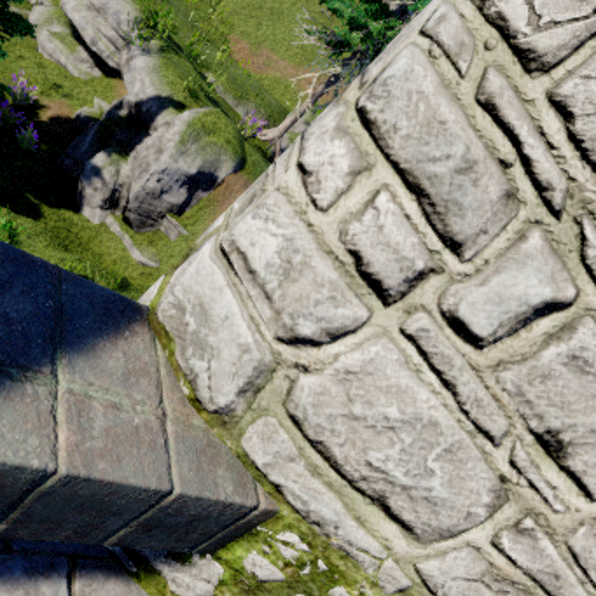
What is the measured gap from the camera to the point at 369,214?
2.03 metres

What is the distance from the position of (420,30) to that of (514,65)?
1.53ft

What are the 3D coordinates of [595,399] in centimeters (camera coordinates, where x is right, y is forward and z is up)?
(104, 187, -36)

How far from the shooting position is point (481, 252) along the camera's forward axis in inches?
74.6

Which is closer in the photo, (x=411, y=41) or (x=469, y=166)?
(x=469, y=166)

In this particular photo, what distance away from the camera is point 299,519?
2.36 m

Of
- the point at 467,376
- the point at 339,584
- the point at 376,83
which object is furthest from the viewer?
the point at 339,584

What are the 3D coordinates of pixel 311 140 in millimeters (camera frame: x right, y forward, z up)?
(62, 2342, 592)

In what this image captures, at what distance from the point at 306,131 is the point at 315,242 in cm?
63

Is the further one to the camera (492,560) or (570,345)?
(492,560)

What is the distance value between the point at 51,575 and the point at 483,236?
239 centimetres

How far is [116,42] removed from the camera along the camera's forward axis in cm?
1574

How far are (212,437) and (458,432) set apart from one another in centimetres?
103

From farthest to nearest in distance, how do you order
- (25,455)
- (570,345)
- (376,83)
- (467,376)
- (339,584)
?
(339,584), (376,83), (467,376), (570,345), (25,455)

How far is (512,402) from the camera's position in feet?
6.44

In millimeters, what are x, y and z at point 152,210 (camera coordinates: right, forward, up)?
(-3169, 13018, 1795)

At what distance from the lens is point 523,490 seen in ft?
6.62

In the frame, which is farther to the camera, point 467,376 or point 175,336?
point 175,336

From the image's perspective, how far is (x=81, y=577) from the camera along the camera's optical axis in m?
2.59

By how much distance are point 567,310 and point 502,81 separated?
29.3 inches

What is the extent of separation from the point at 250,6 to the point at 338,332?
922 inches

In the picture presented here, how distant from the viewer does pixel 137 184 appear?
41.4ft

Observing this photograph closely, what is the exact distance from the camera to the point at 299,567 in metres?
2.42
